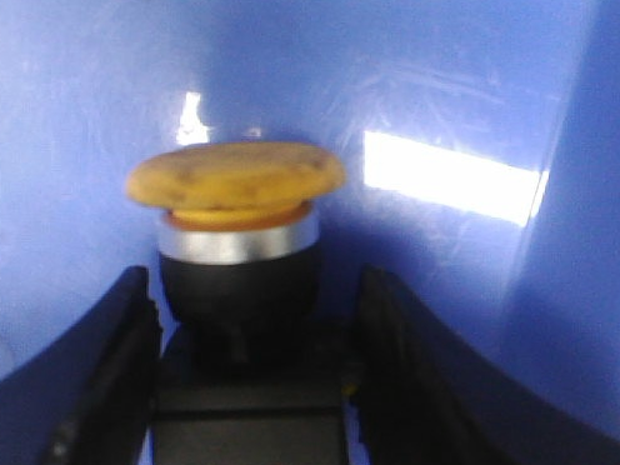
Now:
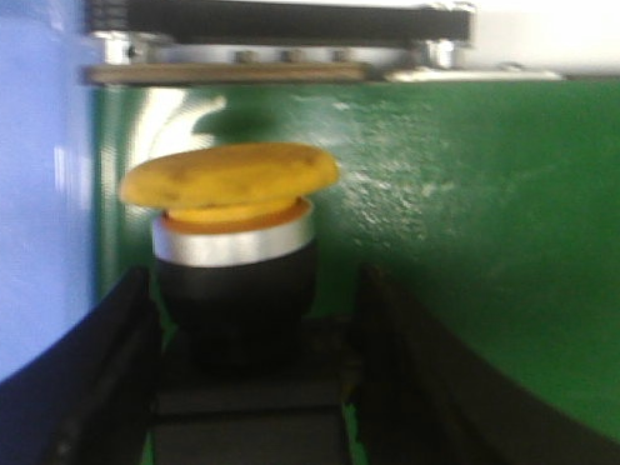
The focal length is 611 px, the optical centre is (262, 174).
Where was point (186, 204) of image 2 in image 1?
moved
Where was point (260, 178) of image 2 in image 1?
moved
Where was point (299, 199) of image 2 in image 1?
moved
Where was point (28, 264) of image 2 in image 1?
[471, 103]
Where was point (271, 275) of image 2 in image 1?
moved
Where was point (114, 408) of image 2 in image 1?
on the gripper
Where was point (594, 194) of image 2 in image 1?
out of view
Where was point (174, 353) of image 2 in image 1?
on the gripper
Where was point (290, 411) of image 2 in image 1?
moved
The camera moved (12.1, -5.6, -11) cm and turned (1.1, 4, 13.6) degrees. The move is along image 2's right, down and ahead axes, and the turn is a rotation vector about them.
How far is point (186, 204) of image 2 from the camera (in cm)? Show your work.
Same point in image 1: it moved, so can't triangulate
Depth by eye ≈ 10.5 cm
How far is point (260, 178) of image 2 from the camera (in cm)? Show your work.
Same point in image 1: it moved, so can't triangulate
Depth by eye ≈ 10.7 cm
